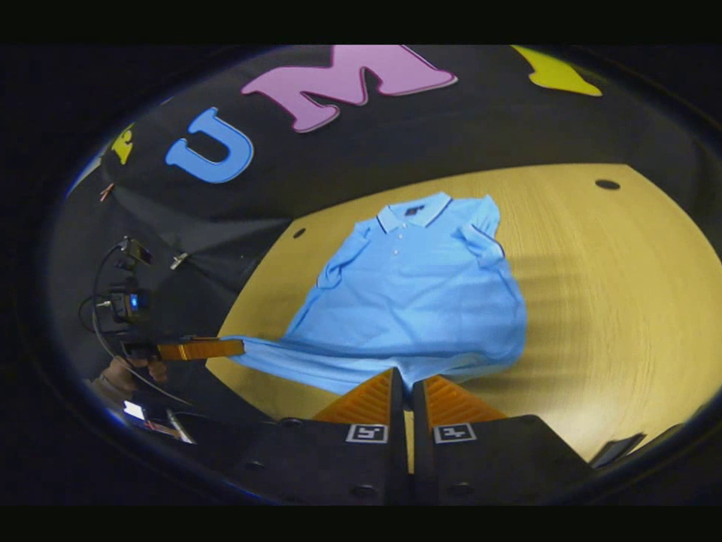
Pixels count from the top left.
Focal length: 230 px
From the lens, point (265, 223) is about 81 centimeters away.
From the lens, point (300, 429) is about 6 centimeters away.
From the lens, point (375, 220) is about 52 centimeters away.
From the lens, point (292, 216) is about 82 centimeters away.
